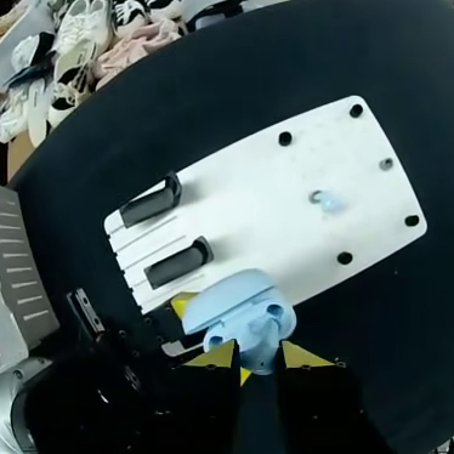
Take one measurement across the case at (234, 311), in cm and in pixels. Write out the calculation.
Real size ≈ 4.3 cm
Edge pixels: (199, 292), (284, 338)
Size in the image = √((284 - 199)² + (338 - 292)²) = 97 px
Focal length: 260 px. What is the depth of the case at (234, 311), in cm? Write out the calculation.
Distance = focal length × real size / size in the image = 260 × 4.3 / 97 = 11.5 cm
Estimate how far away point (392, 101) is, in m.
0.22
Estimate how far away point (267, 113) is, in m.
0.23
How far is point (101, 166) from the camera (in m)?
0.24
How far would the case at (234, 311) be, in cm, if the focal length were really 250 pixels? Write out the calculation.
Distance = focal length × real size / size in the image = 250 × 4.3 / 97 = 11.1 cm
